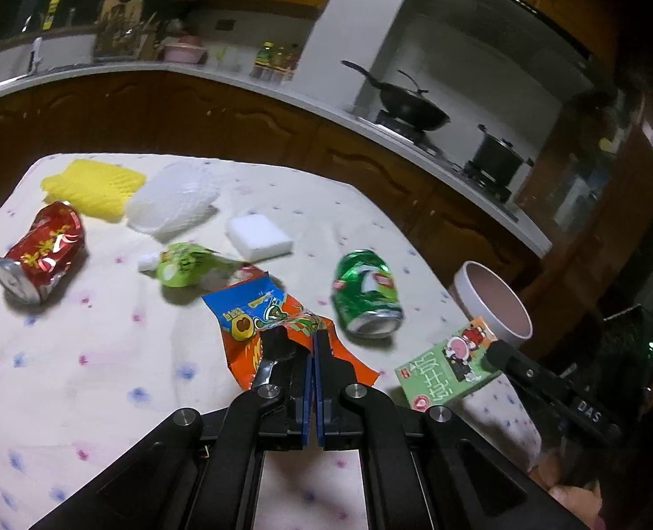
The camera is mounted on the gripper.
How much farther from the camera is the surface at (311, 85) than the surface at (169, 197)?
0.814 m
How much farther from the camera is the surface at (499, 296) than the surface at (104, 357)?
0.386 m
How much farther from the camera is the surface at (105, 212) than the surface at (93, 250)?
0.031 m
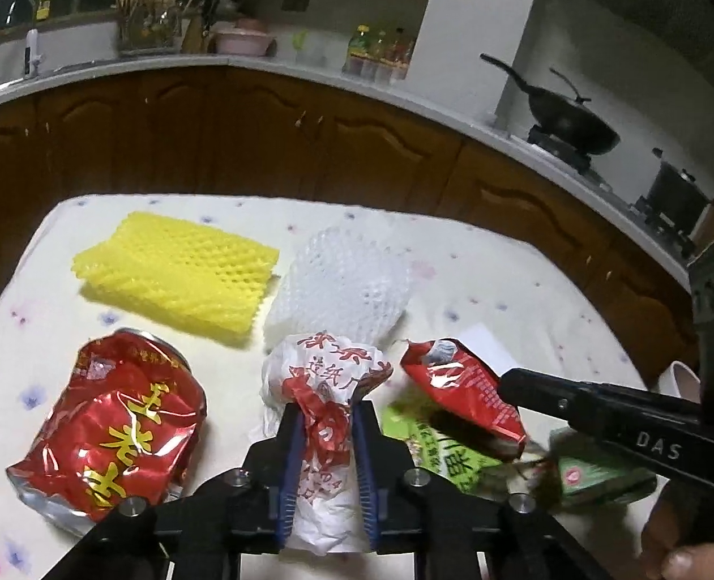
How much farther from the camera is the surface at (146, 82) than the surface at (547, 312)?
0.472 m
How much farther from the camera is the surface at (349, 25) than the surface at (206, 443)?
1.092 m
